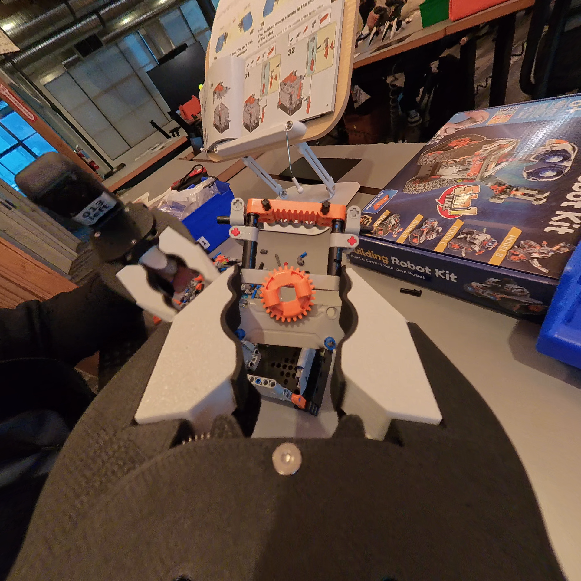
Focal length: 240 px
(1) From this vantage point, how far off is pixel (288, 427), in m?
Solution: 0.260 metres.
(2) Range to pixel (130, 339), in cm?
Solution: 46.9 centimetres.
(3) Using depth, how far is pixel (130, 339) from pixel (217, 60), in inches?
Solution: 20.7 inches.
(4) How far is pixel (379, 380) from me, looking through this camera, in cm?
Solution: 7.0 centimetres.
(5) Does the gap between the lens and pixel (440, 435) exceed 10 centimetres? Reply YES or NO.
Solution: NO.
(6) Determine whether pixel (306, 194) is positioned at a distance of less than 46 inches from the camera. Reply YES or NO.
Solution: YES.
